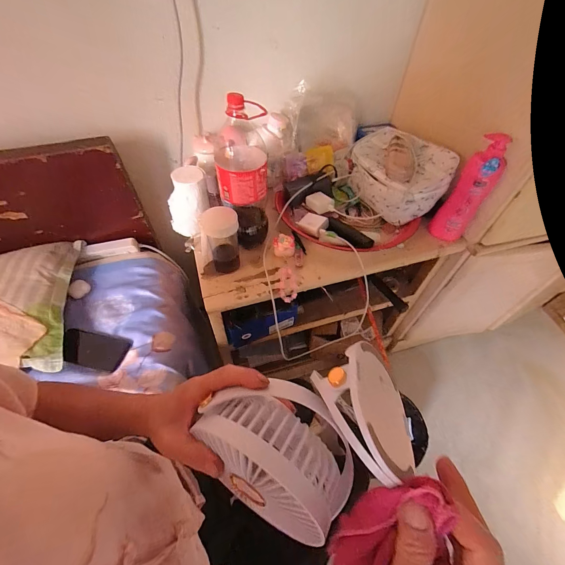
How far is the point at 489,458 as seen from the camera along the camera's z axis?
1082 millimetres

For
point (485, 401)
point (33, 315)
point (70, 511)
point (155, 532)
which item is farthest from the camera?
point (485, 401)

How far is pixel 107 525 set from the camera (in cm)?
21.3

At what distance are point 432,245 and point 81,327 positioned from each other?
2.926 feet

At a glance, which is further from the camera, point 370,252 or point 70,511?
point 370,252

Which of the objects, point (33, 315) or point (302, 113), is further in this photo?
point (302, 113)

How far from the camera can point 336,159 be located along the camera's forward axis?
76.5 centimetres

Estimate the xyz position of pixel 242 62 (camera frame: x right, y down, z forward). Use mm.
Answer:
(-111, -609, 775)

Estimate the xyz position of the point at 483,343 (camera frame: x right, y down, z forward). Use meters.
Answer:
(1.012, 0.305, 1.408)

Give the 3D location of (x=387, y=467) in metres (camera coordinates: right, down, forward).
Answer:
(0.073, 0.129, 0.196)

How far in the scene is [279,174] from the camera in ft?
2.513

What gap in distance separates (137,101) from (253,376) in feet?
2.461

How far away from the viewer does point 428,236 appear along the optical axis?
722 millimetres

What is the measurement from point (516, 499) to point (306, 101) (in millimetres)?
1420

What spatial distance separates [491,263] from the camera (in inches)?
31.06

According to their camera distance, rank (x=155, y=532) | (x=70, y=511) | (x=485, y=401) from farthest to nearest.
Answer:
1. (x=485, y=401)
2. (x=155, y=532)
3. (x=70, y=511)

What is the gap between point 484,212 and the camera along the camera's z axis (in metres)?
0.657

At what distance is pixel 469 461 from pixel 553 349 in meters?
0.632

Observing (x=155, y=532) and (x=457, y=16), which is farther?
(x=457, y=16)

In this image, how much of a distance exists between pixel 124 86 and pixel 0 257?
0.506 m

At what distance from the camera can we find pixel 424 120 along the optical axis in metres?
0.854

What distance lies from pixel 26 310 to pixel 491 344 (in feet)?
5.878

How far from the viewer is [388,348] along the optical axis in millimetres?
1187
